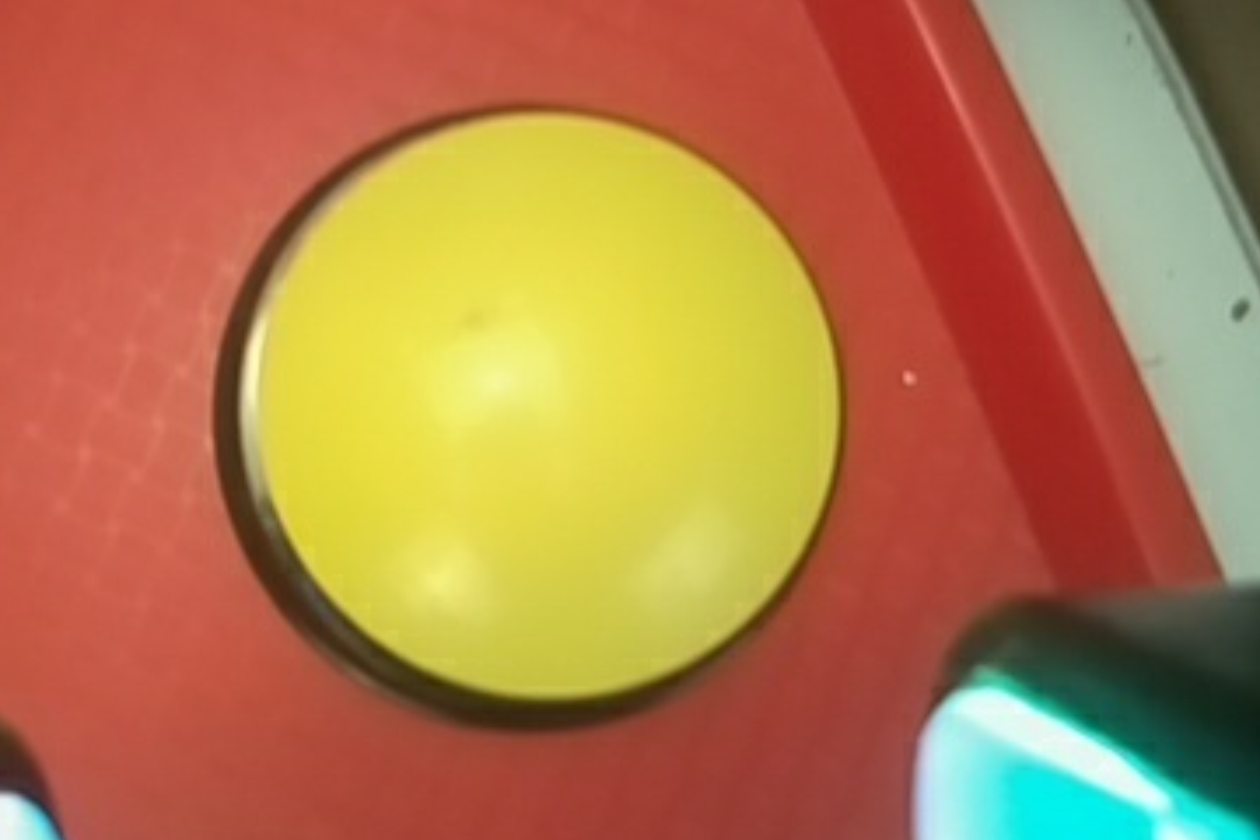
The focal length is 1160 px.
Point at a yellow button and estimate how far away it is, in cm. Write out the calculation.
Pixel: (530, 407)
Edges: (342, 180), (732, 639)
Size in pixels = √((732 − 342)² + (639 − 180)²) = 602 px
True size ≈ 7.2 cm
Distance = focal length × true size ÷ size in pixels = 1160 × 7.2 ÷ 602 = 13.9 cm
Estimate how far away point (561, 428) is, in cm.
13.2
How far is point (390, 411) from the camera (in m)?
0.131
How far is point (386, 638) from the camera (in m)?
0.132
